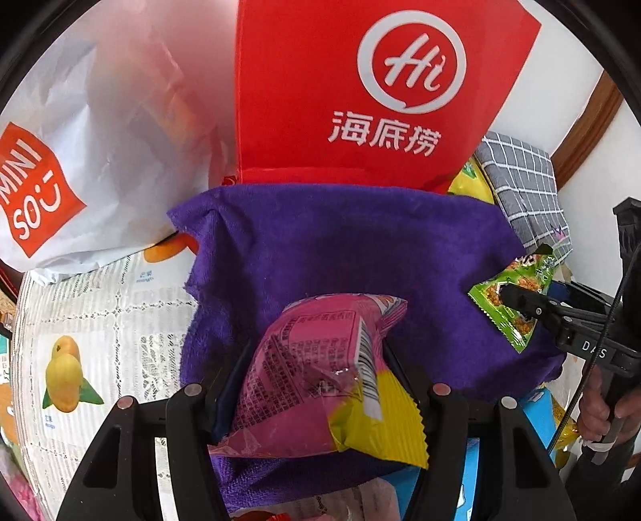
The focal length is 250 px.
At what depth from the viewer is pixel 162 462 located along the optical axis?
0.103 meters

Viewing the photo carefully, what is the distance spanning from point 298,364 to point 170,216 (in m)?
0.146

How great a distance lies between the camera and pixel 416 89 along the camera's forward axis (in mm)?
125

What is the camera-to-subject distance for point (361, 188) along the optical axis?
20.3cm

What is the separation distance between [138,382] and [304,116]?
214 millimetres

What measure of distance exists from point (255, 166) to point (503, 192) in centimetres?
29.9

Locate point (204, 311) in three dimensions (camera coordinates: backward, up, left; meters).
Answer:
(-0.123, -0.018, 0.060)

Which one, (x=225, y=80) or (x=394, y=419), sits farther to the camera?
(x=225, y=80)

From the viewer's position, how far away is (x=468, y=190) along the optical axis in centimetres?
24.6

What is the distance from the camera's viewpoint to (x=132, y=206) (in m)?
0.126

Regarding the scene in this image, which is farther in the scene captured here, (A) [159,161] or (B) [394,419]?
(A) [159,161]

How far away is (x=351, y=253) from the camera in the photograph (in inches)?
8.06

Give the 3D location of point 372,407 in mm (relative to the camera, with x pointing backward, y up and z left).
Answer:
(-67, -40, -18)

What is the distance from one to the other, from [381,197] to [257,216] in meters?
0.112

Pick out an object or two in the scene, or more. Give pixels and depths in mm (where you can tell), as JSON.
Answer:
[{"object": "purple towel", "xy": [353, 256], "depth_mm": 203}, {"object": "bench", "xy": [100, 313]}, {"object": "red paper bag", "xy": [360, 88], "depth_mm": 124}, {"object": "white shopping bag", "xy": [92, 152]}]

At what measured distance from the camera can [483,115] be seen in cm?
14.4

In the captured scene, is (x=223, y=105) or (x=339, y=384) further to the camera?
(x=223, y=105)

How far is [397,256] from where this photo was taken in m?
0.212
